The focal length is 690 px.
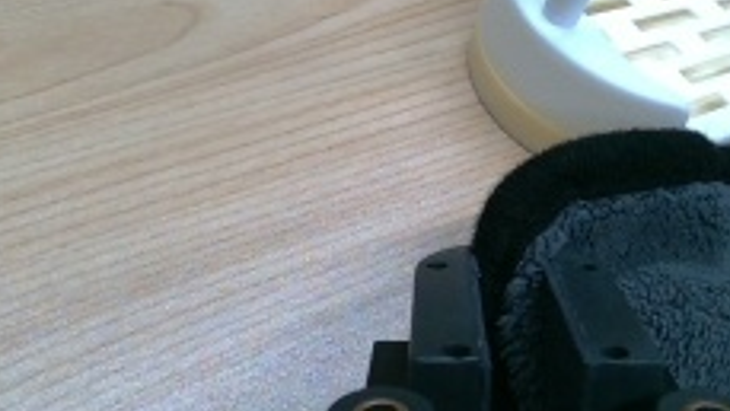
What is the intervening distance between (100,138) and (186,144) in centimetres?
1.5

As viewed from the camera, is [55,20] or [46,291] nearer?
[46,291]

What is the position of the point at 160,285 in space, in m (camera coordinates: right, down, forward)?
(-0.034, 0.014, 0.119)

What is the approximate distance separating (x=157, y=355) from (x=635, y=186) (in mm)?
82

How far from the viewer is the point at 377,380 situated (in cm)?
8.1

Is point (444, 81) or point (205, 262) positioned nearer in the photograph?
point (205, 262)

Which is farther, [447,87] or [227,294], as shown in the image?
[447,87]

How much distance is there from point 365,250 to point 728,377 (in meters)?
0.066

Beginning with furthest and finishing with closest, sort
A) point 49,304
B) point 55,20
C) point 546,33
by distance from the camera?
point 55,20 → point 546,33 → point 49,304

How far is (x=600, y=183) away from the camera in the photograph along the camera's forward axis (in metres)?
0.108

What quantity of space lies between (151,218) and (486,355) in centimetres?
7.3

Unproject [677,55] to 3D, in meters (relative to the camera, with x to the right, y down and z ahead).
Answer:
(0.074, -0.036, 0.161)

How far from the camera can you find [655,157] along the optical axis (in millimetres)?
116

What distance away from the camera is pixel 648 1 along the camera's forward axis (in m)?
0.172

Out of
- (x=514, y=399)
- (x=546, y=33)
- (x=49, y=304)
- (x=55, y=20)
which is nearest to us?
(x=514, y=399)

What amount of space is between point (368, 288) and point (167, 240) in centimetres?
3.6

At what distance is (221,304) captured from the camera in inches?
4.64

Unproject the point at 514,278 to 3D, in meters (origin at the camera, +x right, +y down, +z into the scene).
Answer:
(0.022, 0.011, 0.097)

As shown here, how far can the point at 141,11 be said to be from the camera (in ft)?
0.526

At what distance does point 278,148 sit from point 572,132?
59 mm

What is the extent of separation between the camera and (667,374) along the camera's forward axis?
0.070 m

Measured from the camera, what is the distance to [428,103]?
0.156 metres

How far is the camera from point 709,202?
4.88 inches
